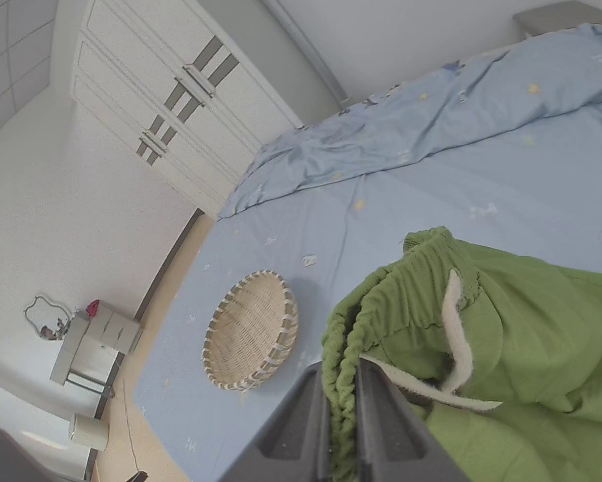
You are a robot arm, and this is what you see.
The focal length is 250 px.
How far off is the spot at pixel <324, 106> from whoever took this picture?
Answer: That's 142.4 centimeters.
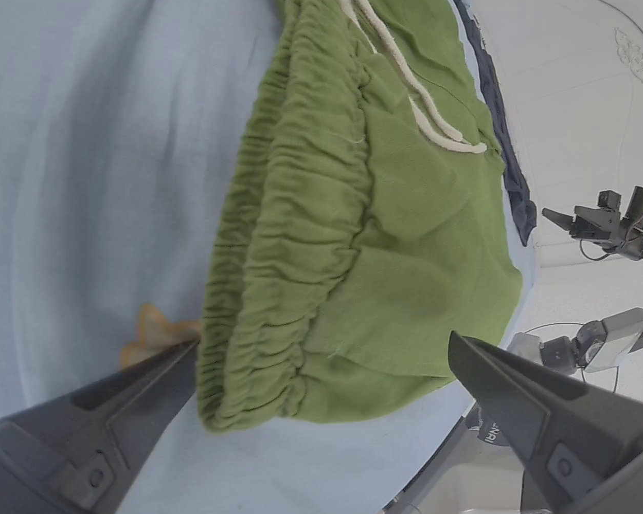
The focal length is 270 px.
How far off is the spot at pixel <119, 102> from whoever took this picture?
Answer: That's 6.1 centimeters.
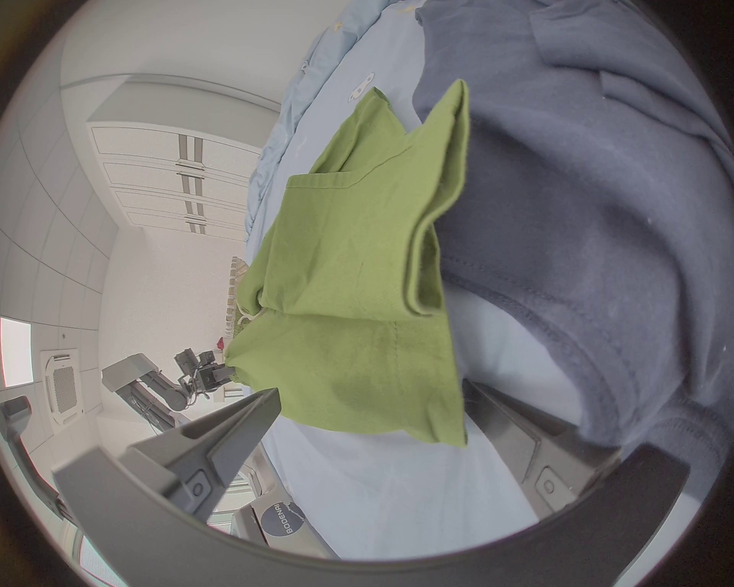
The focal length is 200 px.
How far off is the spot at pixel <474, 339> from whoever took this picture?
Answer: That's 6.8 centimeters.
